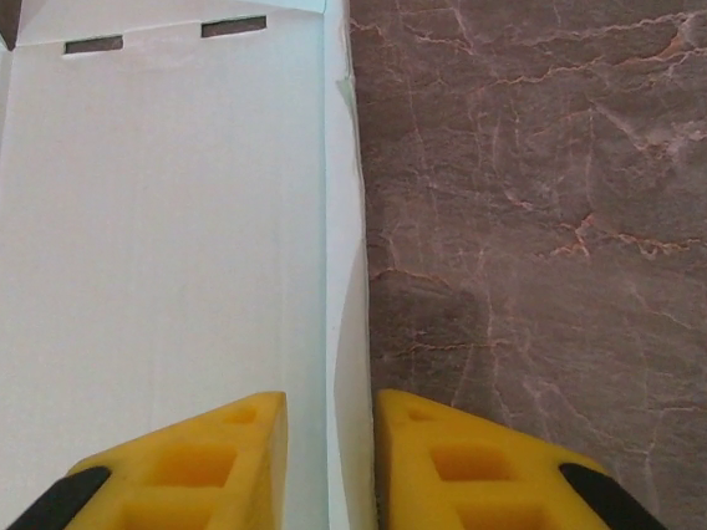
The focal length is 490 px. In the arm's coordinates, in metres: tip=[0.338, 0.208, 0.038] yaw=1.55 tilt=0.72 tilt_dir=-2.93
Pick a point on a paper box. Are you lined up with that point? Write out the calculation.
Paper box: pixel (146, 222)
Spot straight below the gripper: (331, 412)
Offset right in the image ≈ -0.054 m
Offset up in the image ≈ 0.045 m
Image right, in the arm's axes = (cos(yaw), sin(yaw)) = (cos(1.55), sin(1.55)) = (0.021, 1.000)
Image up, in the arm's axes = (-sin(yaw), cos(yaw)) = (-1.000, 0.021)
Move = offset right * image right + offset up * image up = -0.054 * (0.021, 1.000) + 0.045 * (-1.000, 0.021) = (-0.046, -0.053) m
Goal = tip + move = (0.338, 0.208) + (-0.046, -0.053) = (0.292, 0.155) m
Distance to move = sqrt((-0.046)^2 + (-0.053)^2) = 0.070 m
Lined up (within 0.02 m)? 0.070 >= 0.02, so no
